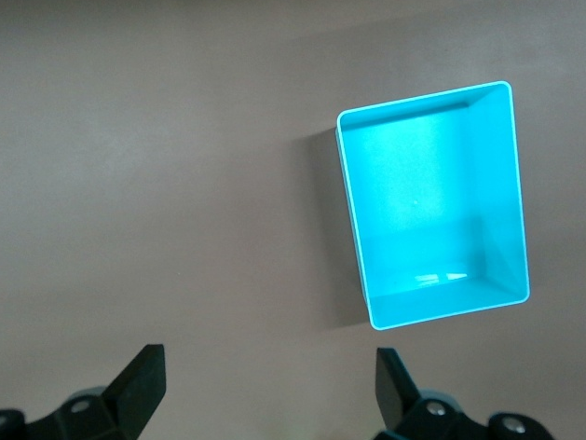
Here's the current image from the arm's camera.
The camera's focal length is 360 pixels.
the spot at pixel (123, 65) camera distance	571 mm.
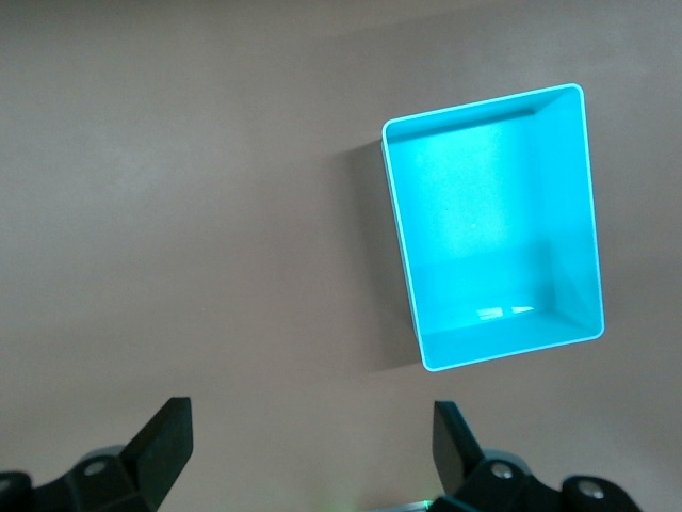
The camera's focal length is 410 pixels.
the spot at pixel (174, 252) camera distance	602 mm.
